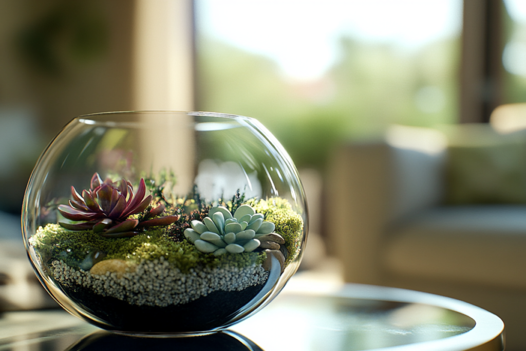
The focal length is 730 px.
object width the glass terrarium bowl at (165, 221): 254 millimetres
length (the tan stone at (112, 267)): 39 millimetres
viewer distance to the glass terrarium bowl at (165, 221): 625 millimetres
the tan stone at (112, 267) camera range: 617 millimetres
spatial distance the glass terrarium bowl at (165, 221) to the tan stone at (112, 267): 58 millimetres
